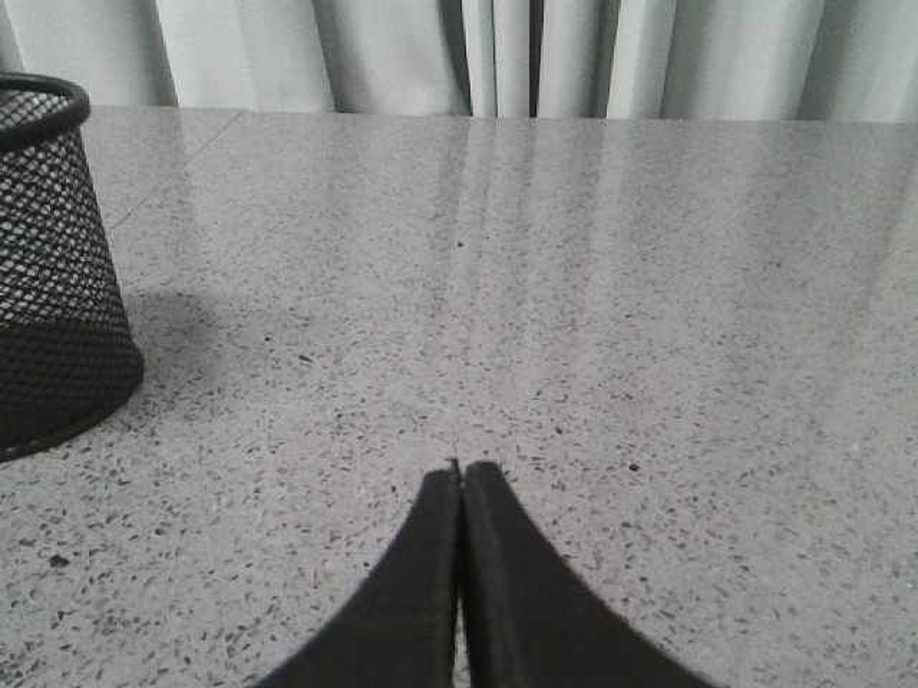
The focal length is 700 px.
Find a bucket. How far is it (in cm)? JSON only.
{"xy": [50, 273], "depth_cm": 20.8}
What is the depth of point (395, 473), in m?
0.22
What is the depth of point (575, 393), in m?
0.25
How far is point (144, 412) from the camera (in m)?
0.24
